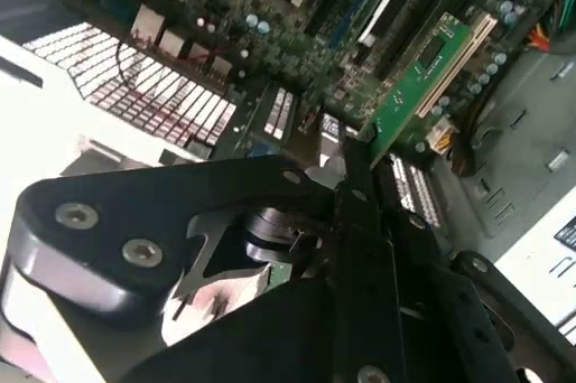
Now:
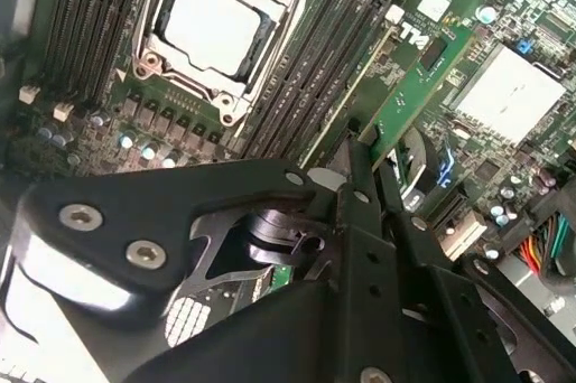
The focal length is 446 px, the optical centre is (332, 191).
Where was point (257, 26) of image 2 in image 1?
out of view
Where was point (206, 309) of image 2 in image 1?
[232, 106]
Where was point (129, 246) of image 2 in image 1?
on the gripper
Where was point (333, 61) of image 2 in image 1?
out of view
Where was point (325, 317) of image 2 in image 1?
on the gripper
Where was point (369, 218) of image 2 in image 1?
on the gripper
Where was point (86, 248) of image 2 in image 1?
on the gripper
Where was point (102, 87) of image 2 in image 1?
out of view
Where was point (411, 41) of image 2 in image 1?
out of view
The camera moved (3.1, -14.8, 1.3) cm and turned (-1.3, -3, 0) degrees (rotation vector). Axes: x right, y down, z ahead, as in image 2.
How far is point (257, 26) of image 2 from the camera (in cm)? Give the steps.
Same point in image 1: out of view, so can't triangulate
Depth by eye ~ 23.4 cm
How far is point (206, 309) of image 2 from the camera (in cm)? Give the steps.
Same point in image 1: (232, 106)
Lens distortion: small
Corrected for the turn = (232, 106) rotated by (1.3, 3, 0) degrees = (256, 96)
Disparity in y = 96 - 309 = -213 px
Pixels from centre = 96 - 191 = -95 px
Depth = (focal length * move down - pixels from centre * move ahead) / disparity = (446 * (-14.8) - (-95) * 1.3) / (-213) = (-6600.8 - (-123.5)) / (-213) = -6477.3 / (-213) = 30.4 cm
